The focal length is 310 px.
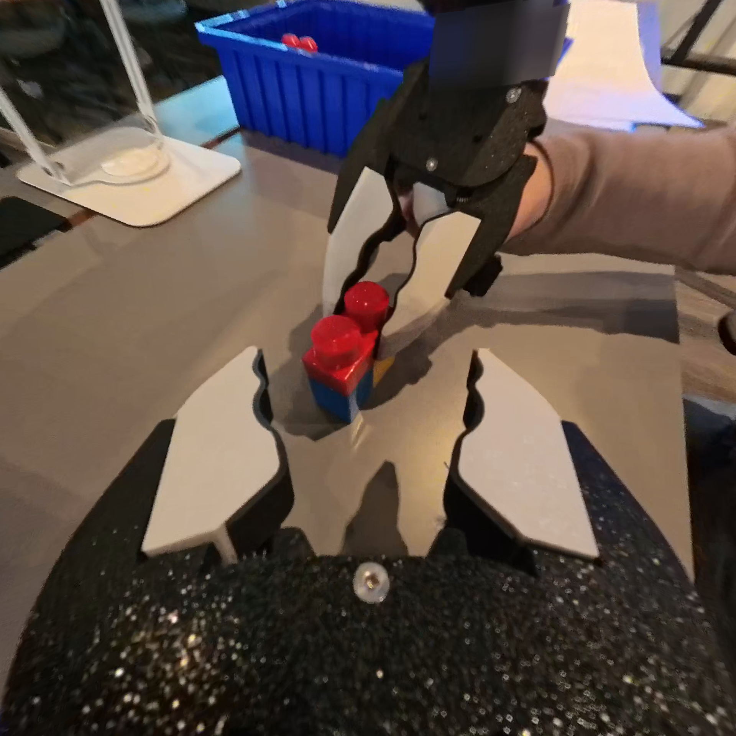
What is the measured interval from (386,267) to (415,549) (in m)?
0.24

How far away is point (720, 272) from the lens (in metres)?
0.23

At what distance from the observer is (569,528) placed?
0.06 metres

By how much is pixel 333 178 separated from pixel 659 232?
1.125 feet

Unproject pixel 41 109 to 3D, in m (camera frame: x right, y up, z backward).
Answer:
(-2.220, 1.754, -2.098)

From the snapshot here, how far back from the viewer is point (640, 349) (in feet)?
0.86

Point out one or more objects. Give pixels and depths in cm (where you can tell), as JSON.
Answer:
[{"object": "red two-stud block", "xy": [342, 358], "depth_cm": 16.5}, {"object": "blue ribbed bin", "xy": [318, 91], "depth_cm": 37.1}, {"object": "beige table", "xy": [119, 318], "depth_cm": 26.3}, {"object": "yellow block", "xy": [384, 368]}, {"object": "blue block", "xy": [334, 398], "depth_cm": 19.6}]

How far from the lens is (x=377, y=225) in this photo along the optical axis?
0.17m

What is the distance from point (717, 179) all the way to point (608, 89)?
619 millimetres

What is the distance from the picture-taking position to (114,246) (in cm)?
31.3

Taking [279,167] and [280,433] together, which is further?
[279,167]

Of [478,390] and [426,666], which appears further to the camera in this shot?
[478,390]

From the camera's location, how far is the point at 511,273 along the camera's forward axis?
310 millimetres

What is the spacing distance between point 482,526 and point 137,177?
49.7 centimetres

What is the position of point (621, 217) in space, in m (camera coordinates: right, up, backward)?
(0.170, 0.101, -0.206)

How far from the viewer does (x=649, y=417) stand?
9.02 inches

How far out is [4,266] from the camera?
29.9 centimetres

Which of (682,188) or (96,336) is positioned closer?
(682,188)
